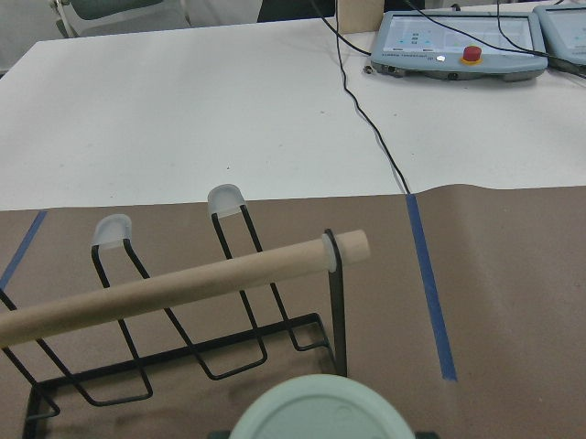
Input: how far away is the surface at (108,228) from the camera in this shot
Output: 9.1 in
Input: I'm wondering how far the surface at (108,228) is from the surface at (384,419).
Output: 6.6 in
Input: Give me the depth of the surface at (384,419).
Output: 5.7 in
